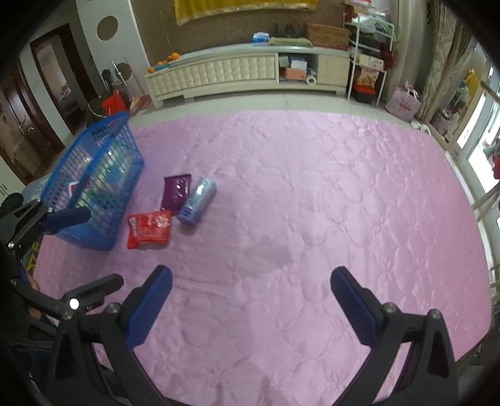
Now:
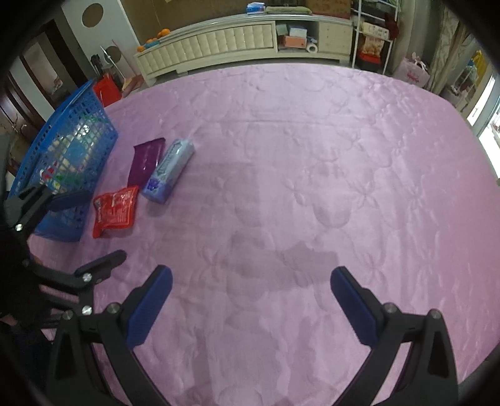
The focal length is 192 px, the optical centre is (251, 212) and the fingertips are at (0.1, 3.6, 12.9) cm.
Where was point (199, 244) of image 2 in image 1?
[222, 256]
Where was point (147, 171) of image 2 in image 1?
[179, 200]
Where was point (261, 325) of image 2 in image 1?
[267, 315]
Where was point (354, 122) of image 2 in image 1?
[337, 167]
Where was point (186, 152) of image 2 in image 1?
[210, 188]
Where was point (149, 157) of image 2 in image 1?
[179, 189]
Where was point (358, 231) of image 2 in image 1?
[332, 249]
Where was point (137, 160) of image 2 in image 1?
[169, 190]
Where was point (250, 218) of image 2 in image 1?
[258, 239]
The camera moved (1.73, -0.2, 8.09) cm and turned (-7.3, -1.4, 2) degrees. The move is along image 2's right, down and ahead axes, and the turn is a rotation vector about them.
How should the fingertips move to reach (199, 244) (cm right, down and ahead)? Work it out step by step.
Same point in image 1: (222, 256)
Lens distortion: too large to triangulate
Estimated depth ≈ 16.6 cm
Right of the camera ≈ -4.7 cm
Down from the camera ≈ 2.9 cm
Offset = (right, down, depth) - fingertips = (-4.7, 2.9, 16.6) - (0.1, 3.6, 12.9) = (-4.8, -0.7, 3.7) cm
Would closing now pinch that exact spot? no
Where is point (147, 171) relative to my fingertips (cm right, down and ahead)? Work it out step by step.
Same point in image 1: (179, 200)
Lens distortion: too large to triangulate
Estimated depth ≈ 20.6 cm
Right of the camera ≈ -12.7 cm
Down from the camera ≈ -5.0 cm
Offset = (right, down, depth) - fingertips = (-12.7, -5.0, 20.6) - (0.1, 3.6, 12.9) = (-12.8, -8.6, 7.7) cm
Would closing now pinch that exact spot? no
